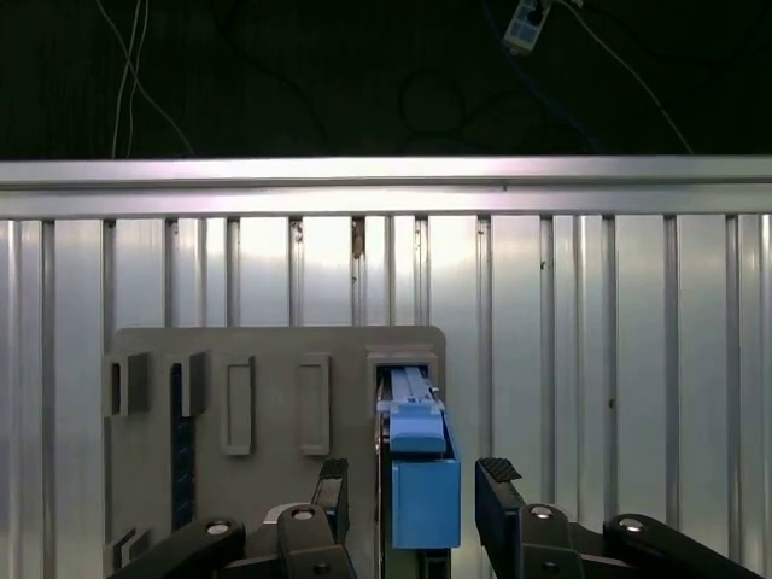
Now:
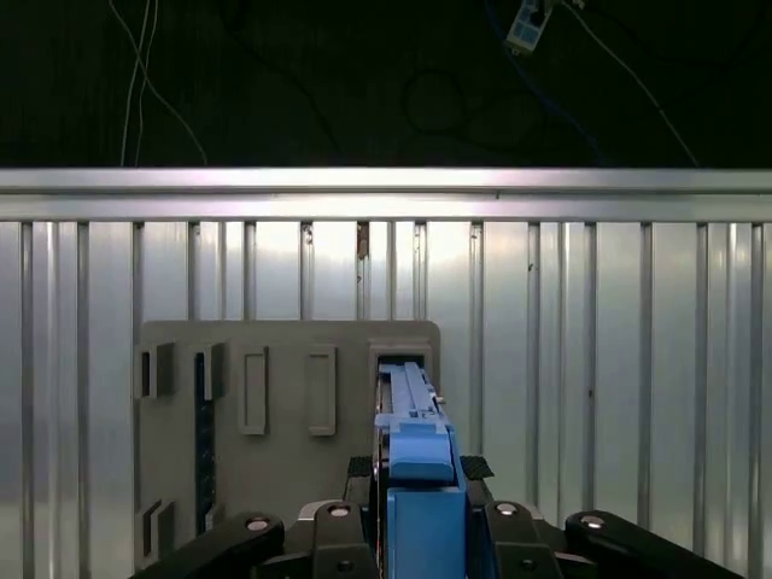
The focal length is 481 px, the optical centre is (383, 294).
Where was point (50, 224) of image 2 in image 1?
[11, 223]
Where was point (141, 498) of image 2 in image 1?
[113, 529]
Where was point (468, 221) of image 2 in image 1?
[474, 215]
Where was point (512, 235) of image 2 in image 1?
[522, 230]
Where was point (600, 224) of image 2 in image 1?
[619, 217]
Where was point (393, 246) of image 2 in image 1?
[392, 244]
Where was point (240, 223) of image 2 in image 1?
[222, 220]
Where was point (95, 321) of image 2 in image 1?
[62, 330]
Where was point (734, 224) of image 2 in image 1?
[766, 216]
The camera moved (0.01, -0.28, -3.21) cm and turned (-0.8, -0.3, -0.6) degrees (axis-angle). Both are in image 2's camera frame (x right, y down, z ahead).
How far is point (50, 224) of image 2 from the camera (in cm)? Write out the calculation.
Match in image 1: (11, 223)
Lens distortion: small
Corrected for the turn = (11, 223) rotated by (0.8, 0.3, 0.6) degrees = (15, 213)
Disparity in x = 15 - 50 = -35 px
Pixels from centre = 15 - 383 = -368 px
Depth = (focal length * move right - pixels from centre * move ahead) / disparity = (481 * 0.01 - (-368) * (-3.21)) / (-35) = (4.81 - 1181.28) / (-35) = -1176.47 / (-35) = 33.6 cm
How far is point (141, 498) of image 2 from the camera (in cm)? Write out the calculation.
Match in image 1: (113, 529)
Lens distortion: small
Corrected for the turn = (113, 529) rotated by (0.8, 0.3, 0.6) degrees = (116, 517)
Disparity in x = 116 - 141 = -25 px
Pixels from centre = 116 - 383 = -267 px
Depth = (focal length * move right - pixels from centre * move ahead) / disparity = (481 * 0.01 - (-267) * (-3.21)) / (-25) = (4.81 - 857.07) / (-25) = -852.26 / (-25) = 34.1 cm
